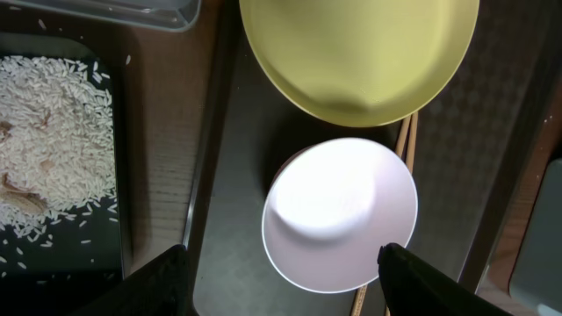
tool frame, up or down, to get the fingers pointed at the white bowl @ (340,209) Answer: In the tool frame, pointing straight at the white bowl @ (340,209) requires the gripper to move down.
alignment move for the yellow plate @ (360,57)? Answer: Aiming the tool tip at the yellow plate @ (360,57) without moving forward requires 63 mm right and 44 mm up.
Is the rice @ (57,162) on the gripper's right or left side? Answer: Compared with the jaws, the rice @ (57,162) is off to the left.
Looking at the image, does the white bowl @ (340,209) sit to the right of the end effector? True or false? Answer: true
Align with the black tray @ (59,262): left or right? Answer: In the photo, the black tray @ (59,262) is found to the left of the gripper.
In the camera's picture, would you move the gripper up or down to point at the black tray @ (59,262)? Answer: In this camera frame, the fingers aim at the black tray @ (59,262) once they move down.
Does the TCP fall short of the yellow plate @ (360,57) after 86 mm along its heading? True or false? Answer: true
